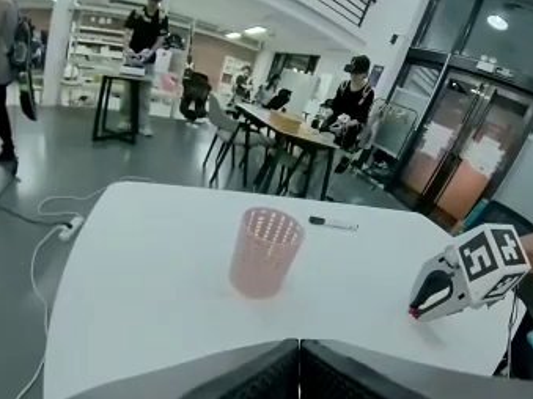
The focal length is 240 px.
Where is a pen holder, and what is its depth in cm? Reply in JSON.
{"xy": [266, 252], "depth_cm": 29.3}
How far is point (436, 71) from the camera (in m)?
3.489
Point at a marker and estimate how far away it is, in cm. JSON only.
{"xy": [335, 225], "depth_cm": 62.0}
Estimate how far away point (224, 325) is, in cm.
27.1
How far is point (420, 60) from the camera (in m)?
3.656
